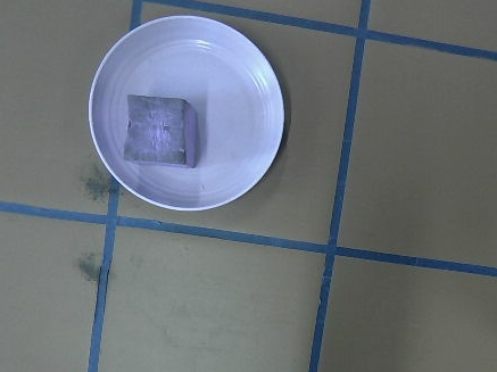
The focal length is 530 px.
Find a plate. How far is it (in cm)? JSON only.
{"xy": [195, 59], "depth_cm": 56.0}
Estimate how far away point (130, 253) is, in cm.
57.2
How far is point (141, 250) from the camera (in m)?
0.57
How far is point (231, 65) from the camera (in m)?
0.56
